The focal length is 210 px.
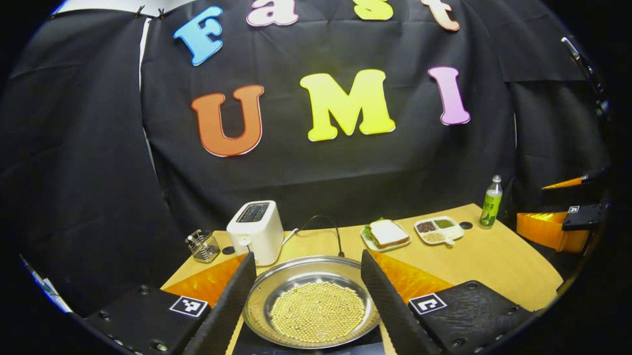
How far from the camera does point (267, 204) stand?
0.69 metres

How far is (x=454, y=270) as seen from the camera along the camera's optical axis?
0.40 m

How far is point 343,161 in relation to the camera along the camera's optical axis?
30.88 inches

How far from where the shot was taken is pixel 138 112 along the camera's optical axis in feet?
1.96

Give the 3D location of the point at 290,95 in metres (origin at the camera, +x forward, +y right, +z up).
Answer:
(0.722, -0.094, 0.348)

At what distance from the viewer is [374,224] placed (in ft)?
2.19

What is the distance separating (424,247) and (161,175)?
104.6 cm

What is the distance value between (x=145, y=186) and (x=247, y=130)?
20.33 inches

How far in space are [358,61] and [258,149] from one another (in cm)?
55.4

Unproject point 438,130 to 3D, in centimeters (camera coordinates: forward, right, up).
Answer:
(74.5, 51.1, 21.7)

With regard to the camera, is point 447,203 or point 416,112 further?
point 447,203

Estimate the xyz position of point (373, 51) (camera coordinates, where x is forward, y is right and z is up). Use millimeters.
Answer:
(676, 237, 572)

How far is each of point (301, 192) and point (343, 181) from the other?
0.546 ft

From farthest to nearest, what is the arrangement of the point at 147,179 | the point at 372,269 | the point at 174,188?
the point at 174,188 → the point at 147,179 → the point at 372,269

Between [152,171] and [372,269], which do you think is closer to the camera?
[372,269]

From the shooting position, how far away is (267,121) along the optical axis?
74.4 cm

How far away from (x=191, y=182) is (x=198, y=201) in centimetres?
10.1

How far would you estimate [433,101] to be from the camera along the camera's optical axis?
71.5 cm

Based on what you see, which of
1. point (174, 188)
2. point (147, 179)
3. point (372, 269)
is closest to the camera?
point (372, 269)

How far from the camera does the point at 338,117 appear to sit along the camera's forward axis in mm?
752

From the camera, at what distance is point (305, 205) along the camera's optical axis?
82.3 cm

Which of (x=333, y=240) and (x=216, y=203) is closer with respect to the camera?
(x=333, y=240)

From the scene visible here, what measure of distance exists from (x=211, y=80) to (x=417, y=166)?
0.93 meters
